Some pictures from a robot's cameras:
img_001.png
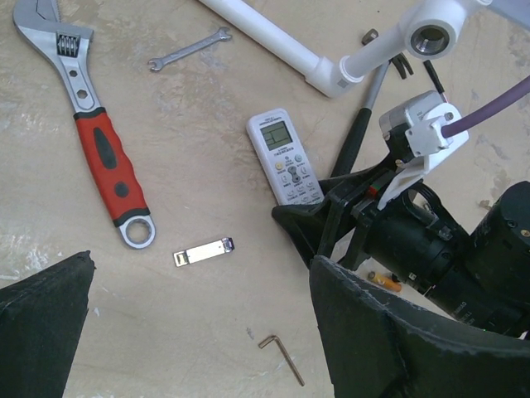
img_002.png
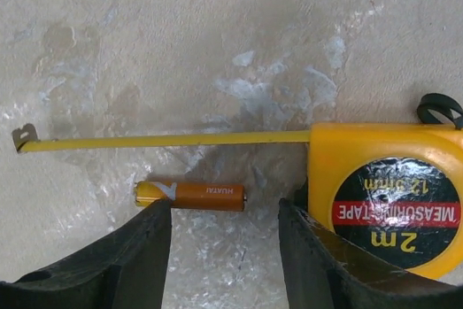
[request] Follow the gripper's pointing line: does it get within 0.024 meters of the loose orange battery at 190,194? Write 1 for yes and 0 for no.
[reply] 1
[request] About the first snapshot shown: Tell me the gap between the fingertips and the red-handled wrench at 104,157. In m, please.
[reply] approximately 0.203 meters
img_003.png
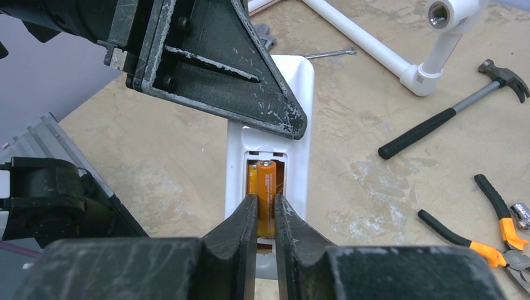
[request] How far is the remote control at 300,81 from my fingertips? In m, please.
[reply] approximately 0.068 meters
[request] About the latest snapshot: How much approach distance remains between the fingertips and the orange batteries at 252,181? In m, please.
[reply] approximately 0.011 meters
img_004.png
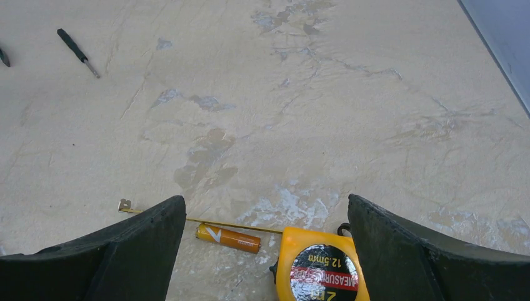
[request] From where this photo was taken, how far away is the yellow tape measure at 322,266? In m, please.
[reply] approximately 0.160 meters
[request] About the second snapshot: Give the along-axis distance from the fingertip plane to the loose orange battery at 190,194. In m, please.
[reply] approximately 0.006 meters
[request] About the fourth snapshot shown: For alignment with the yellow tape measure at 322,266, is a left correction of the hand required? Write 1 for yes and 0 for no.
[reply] 0
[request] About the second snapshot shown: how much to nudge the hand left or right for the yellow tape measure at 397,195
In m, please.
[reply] right: 0.056 meters
